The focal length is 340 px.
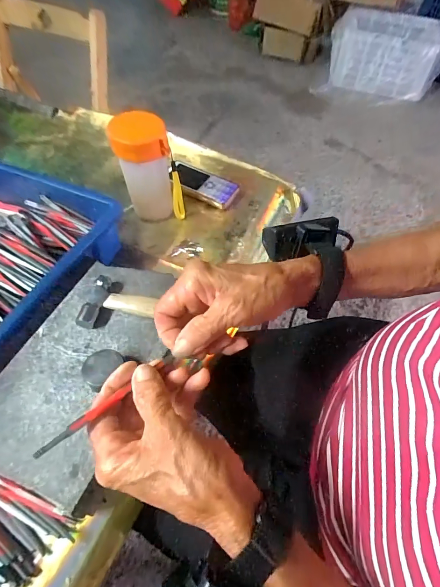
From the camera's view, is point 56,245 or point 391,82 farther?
point 391,82

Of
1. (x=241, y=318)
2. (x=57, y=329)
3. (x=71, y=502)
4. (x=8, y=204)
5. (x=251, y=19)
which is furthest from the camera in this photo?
(x=251, y=19)

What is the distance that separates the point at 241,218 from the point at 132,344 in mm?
288

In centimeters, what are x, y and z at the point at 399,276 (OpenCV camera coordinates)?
(16.7, -1.5, 30.5)

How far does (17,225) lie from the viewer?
0.445 meters

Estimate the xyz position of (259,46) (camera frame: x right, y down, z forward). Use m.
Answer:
(0.252, -1.484, 2.208)

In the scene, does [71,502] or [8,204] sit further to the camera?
[8,204]

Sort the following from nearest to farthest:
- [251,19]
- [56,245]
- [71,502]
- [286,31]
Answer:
[71,502]
[56,245]
[286,31]
[251,19]

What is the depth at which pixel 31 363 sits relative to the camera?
13.61 inches

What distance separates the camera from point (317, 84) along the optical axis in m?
1.760

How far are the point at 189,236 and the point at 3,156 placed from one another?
0.365 metres

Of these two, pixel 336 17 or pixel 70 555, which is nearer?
pixel 70 555

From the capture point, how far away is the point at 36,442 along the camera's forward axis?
0.301 meters

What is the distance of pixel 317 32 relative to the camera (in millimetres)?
1908

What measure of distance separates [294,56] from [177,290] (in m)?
2.277

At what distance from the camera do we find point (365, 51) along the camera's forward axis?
1708 mm

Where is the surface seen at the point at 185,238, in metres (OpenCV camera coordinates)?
(-0.049, -0.080, 0.528)

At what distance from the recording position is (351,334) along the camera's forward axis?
0.424 metres

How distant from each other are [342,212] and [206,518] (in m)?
1.321

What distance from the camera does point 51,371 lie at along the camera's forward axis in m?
0.341

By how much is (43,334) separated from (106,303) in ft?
0.229

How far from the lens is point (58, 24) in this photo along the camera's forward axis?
1.051 meters

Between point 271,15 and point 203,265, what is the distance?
85.82 inches
